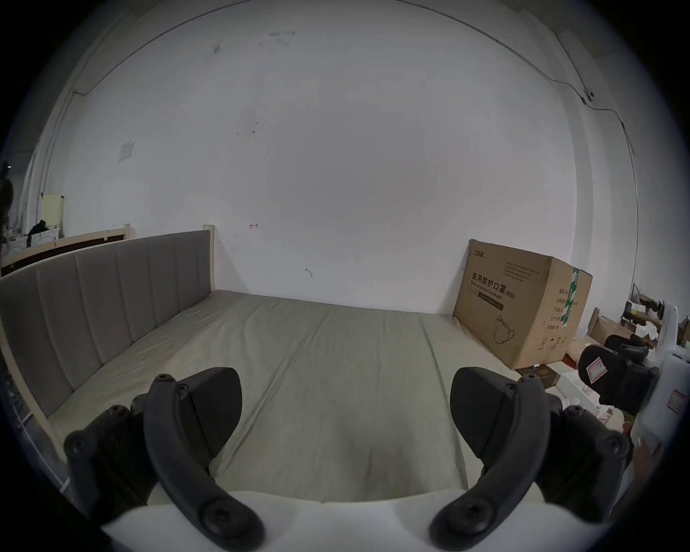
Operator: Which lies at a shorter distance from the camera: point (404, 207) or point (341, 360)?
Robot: Point (341, 360).
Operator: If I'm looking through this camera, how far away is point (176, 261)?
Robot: 70.3 cm.
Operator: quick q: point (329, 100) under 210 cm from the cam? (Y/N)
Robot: Y.
